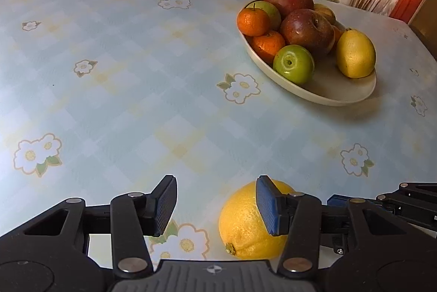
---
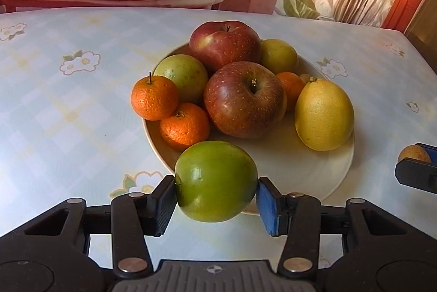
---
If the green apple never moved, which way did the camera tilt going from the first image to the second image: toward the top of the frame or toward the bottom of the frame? toward the top of the frame
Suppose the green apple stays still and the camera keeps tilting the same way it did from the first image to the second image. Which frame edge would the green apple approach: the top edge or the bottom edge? the bottom edge
